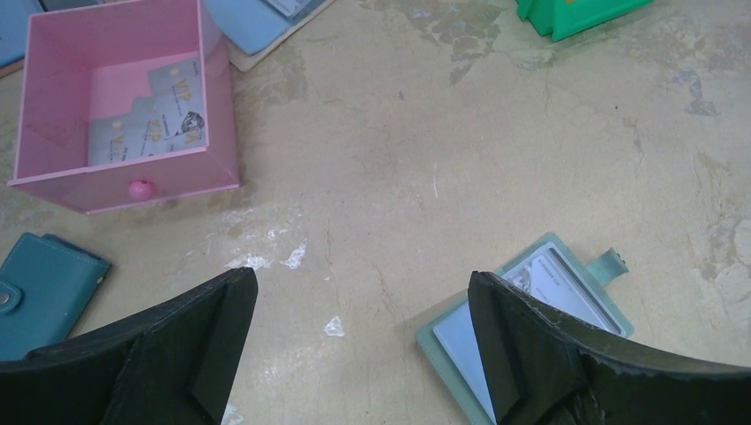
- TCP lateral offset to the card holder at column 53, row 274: Left by 265 mm
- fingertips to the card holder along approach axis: 92 mm
